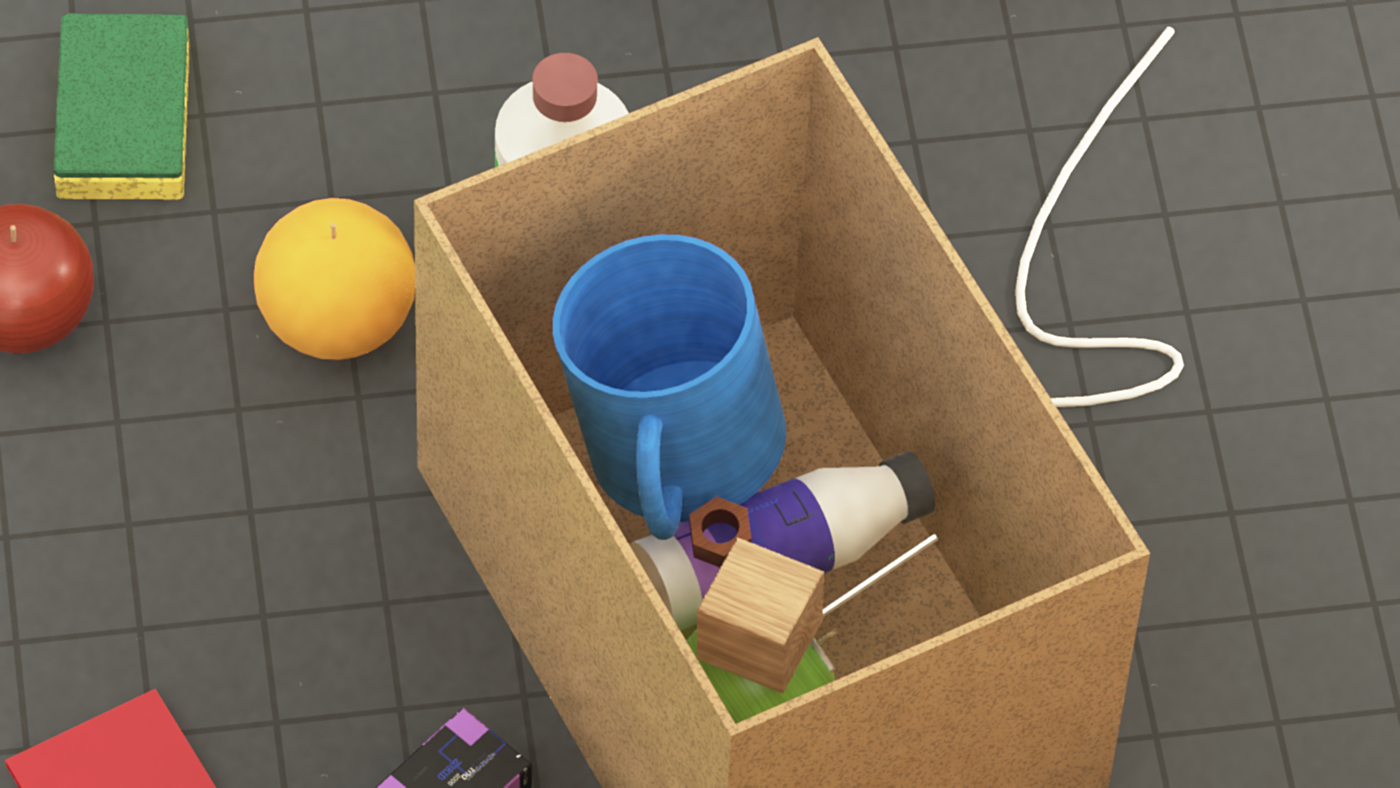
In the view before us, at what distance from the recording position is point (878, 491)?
278.9 centimetres

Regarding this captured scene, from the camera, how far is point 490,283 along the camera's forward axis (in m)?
2.804

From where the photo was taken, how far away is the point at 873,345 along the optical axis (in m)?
2.864

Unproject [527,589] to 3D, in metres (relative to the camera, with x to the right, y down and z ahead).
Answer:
(-0.078, 0.088, 2.808)

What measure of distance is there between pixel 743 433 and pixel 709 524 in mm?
47

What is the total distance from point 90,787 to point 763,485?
0.347 metres

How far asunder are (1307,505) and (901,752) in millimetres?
325

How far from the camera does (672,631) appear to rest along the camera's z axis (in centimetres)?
261.2

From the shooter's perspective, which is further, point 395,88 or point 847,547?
point 395,88

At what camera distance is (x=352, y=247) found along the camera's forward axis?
2.894m

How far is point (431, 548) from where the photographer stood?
2.888 meters

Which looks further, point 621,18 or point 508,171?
point 621,18

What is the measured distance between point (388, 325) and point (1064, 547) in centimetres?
36.8

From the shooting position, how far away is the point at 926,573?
2886 mm

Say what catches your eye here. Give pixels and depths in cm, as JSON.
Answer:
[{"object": "sponge", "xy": [121, 106], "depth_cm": 298.8}, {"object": "bottle", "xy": [796, 526], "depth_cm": 277.0}]

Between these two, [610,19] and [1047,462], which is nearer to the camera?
[1047,462]

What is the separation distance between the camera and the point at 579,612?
2738 millimetres

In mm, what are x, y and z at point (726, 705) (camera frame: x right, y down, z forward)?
(12, 136, 2722)
